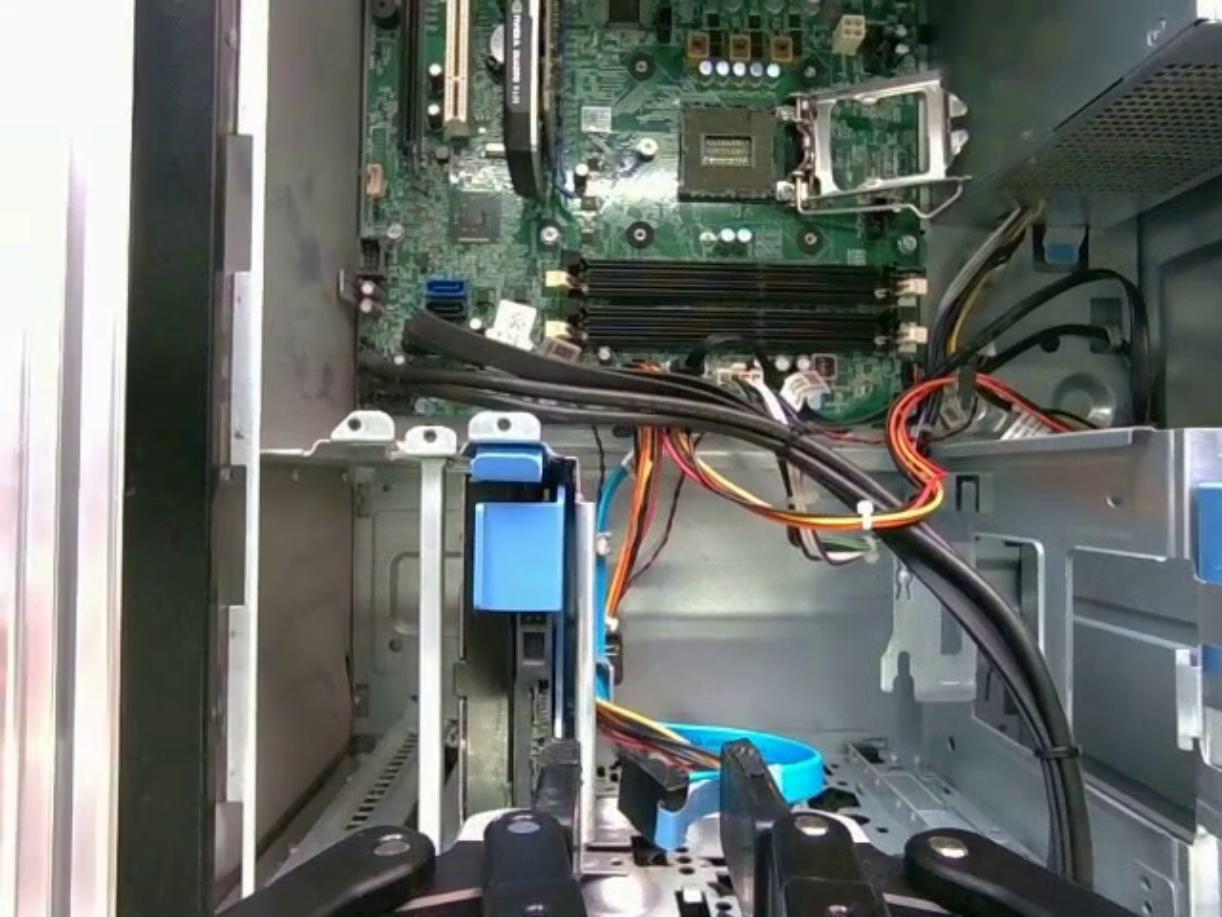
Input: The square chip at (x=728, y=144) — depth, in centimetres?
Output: 33.0 centimetres.
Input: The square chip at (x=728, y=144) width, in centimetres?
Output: 4.1 centimetres.
